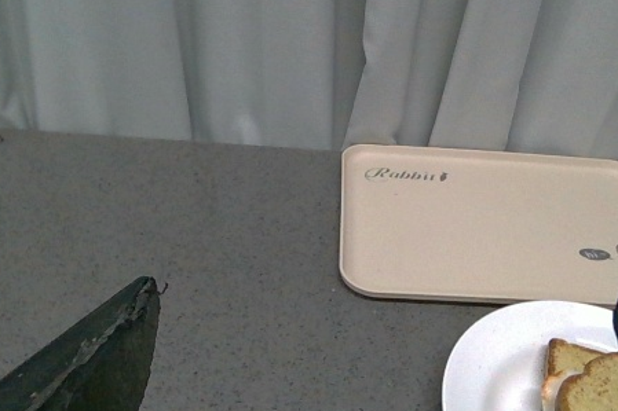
Homework: in the wrist camera image, how far above or below the gripper axis is the plate at 492,380 in centimeters? A rough figure will do.

25 cm down.

Tool tip moves 10 cm along its heading. Still short of the plate at 492,380 afterwards? Return a boolean.

True

If the gripper were to line up with the plate at 492,380, would it shift left or right?

Right.

